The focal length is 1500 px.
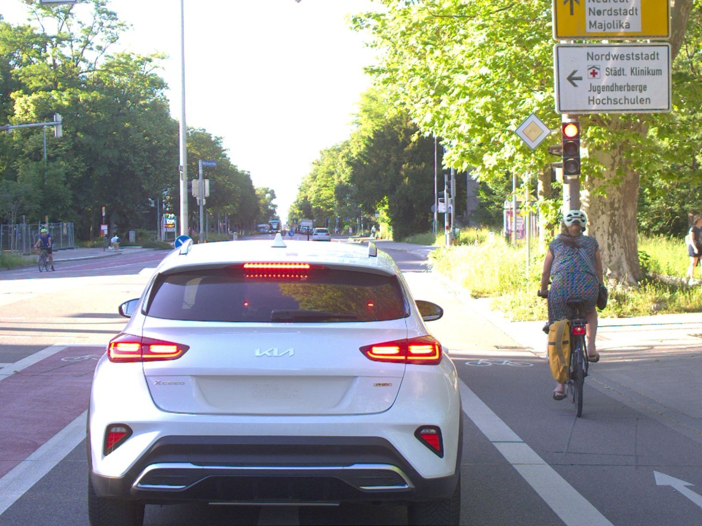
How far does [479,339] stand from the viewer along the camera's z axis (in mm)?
21541

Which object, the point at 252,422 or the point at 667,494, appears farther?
the point at 667,494

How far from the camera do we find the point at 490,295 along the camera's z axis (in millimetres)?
32906

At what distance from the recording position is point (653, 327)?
2253 cm

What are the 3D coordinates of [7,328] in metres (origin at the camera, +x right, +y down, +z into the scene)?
(-5.20, 0.98, 22.71)

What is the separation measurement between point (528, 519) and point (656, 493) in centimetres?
120

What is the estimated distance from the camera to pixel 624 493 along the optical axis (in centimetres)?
914

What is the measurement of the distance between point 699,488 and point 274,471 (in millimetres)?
3686

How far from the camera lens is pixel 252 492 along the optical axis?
21.9 ft

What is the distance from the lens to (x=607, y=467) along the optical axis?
400 inches

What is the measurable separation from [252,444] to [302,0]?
16938mm

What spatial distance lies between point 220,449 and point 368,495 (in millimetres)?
692

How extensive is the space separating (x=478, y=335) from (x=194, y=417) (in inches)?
621

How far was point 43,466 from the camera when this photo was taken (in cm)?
986

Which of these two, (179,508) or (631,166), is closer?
(179,508)

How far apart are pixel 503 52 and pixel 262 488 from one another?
21325 millimetres

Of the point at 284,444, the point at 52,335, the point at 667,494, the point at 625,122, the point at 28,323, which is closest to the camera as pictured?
the point at 284,444

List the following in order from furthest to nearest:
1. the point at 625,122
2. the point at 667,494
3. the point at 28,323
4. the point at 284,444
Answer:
the point at 625,122, the point at 28,323, the point at 667,494, the point at 284,444

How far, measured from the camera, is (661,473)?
9.89 m

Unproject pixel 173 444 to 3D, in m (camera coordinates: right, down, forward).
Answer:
(-0.80, 0.81, 6.80)

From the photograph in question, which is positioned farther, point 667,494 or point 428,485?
point 667,494

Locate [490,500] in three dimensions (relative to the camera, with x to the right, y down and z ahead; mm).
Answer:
(816, 1379, 8785)

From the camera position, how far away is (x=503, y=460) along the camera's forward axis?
33.9 feet
